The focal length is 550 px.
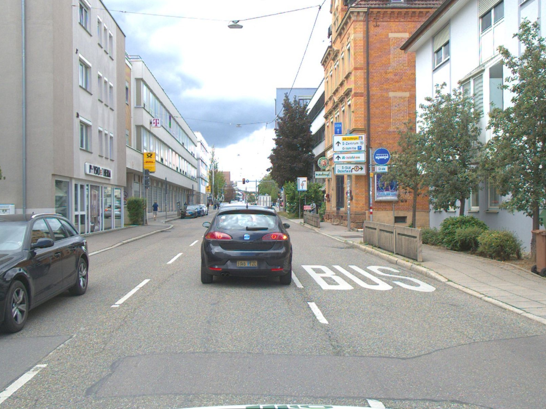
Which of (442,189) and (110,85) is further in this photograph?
(110,85)

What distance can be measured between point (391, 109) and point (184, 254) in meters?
17.7

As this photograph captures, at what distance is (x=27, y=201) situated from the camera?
70.5ft

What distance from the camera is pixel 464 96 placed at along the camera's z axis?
743 inches

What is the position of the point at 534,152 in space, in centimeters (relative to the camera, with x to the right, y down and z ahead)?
(590, -112, 1258)

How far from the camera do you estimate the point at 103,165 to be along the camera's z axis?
29041 millimetres

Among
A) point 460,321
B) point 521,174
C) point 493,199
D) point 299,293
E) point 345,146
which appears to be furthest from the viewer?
point 345,146

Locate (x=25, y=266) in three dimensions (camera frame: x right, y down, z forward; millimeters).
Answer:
(-3370, 800, 7444)

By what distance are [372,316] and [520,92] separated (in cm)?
781

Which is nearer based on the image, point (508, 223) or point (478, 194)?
point (508, 223)

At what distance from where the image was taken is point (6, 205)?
844 inches

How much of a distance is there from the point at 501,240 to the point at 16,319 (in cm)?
1100

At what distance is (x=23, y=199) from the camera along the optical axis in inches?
846

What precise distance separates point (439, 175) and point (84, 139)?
16966 millimetres

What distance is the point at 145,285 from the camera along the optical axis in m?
10.6

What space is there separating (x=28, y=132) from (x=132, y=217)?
1600 cm

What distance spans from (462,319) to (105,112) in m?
25.7

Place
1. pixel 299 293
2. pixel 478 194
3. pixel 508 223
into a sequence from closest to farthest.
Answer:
1. pixel 299 293
2. pixel 508 223
3. pixel 478 194

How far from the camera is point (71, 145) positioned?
23.7 meters

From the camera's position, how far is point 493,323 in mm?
7522

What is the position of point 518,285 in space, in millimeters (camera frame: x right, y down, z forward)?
(4627, 1452, 10507)

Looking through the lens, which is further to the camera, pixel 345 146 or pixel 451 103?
pixel 345 146

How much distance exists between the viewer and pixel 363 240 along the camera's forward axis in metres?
23.0
